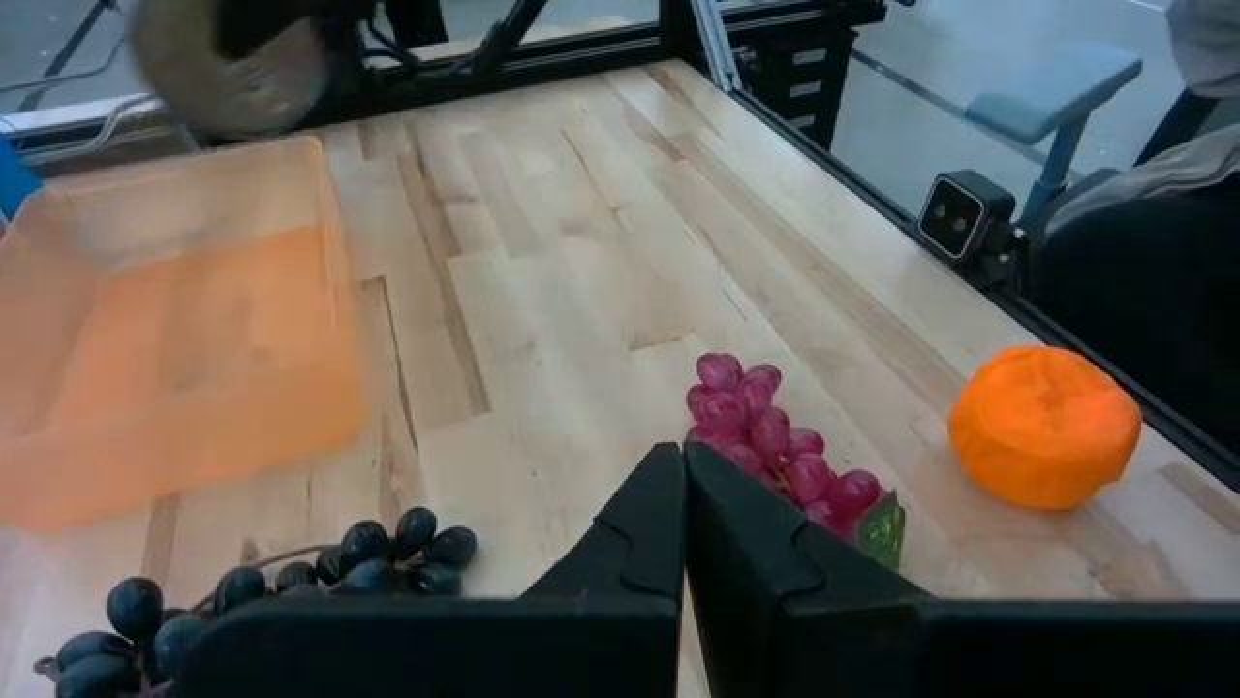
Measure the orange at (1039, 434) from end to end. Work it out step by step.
True span ≈ 7.4 cm
Edges: (998, 497), (1088, 361)
Apparent span = √((1088 − 998)² + (497 − 361)²) = 163 px
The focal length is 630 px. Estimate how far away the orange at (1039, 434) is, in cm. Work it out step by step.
Depth = focal length × true span ÷ apparent span = 630 × 7.4 ÷ 163 = 28.6 cm
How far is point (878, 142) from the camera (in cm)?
236.1
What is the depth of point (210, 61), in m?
0.309
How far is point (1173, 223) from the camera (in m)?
0.375
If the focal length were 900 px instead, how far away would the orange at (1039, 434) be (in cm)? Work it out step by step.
Depth = focal length × true span ÷ apparent span = 900 × 7.4 ÷ 163 = 40.9 cm
